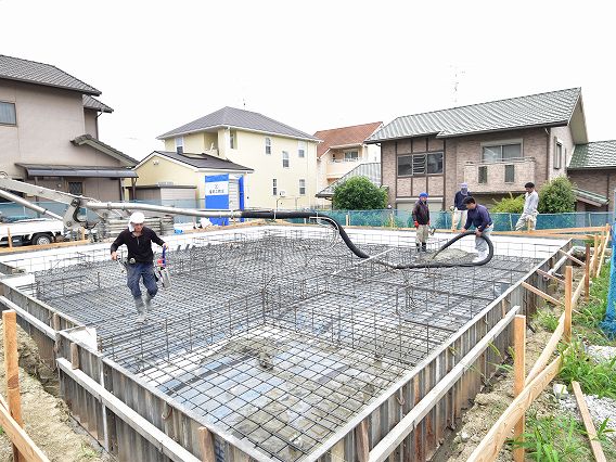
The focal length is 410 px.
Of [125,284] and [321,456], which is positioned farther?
[125,284]

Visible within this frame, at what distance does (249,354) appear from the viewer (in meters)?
4.32

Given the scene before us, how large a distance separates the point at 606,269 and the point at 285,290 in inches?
244

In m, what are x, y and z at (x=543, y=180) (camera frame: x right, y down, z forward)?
(8.41, -1.80, 14.92)

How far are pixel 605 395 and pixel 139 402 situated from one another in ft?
12.8

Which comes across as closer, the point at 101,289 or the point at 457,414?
the point at 457,414

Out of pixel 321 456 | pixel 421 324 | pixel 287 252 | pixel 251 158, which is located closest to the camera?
pixel 321 456

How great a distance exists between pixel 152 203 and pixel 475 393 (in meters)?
16.9

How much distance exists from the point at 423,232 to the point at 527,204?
2861 mm

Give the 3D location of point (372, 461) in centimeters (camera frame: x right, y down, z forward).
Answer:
(37, 134, 239)

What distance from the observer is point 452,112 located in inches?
745

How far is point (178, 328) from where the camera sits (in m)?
4.98

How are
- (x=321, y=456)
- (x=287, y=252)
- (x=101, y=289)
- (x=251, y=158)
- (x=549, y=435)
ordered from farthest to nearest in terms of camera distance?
(x=251, y=158)
(x=287, y=252)
(x=101, y=289)
(x=549, y=435)
(x=321, y=456)

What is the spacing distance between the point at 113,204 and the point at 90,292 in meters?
1.91

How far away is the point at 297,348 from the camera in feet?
14.6

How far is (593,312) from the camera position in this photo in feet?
18.3

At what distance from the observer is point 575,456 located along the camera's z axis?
2.91 metres

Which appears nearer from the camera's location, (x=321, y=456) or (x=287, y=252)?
(x=321, y=456)

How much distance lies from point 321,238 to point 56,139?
474 inches

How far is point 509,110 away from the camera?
1687 centimetres

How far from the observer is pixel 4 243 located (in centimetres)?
1182

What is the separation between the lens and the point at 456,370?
11.3 feet

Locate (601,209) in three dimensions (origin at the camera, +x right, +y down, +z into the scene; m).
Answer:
(11.42, -0.82, 16.37)
